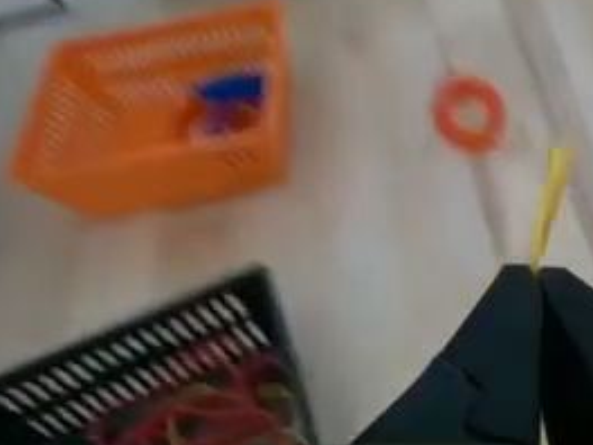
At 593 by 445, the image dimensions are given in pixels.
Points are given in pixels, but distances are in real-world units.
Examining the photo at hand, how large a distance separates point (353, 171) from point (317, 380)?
0.127 meters

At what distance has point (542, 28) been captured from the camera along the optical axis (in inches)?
17.64

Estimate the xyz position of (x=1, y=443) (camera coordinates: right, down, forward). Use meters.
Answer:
(-0.132, 0.101, 0.384)

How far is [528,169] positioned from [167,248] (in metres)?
0.213

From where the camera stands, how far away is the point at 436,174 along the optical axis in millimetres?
413

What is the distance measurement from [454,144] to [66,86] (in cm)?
24.9

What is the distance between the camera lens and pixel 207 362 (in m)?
0.381

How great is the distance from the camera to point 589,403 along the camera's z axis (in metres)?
0.071

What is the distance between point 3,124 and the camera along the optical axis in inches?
22.09

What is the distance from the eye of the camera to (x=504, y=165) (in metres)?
0.399

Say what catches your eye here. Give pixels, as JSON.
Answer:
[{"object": "thin yellow strip", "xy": [546, 198]}]

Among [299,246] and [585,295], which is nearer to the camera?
[585,295]

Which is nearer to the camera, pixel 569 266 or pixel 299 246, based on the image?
pixel 569 266

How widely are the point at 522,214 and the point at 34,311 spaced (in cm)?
27.9

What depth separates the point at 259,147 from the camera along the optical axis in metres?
0.412

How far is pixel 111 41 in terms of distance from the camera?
490mm

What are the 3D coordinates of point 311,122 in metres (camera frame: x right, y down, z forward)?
(0.011, -0.064, 0.468)

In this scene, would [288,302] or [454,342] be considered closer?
[454,342]
